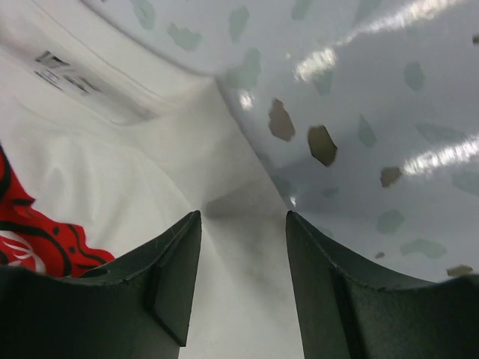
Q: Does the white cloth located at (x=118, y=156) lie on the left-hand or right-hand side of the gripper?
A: left
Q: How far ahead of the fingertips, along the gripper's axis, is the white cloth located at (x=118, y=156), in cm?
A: 5.1 centimetres
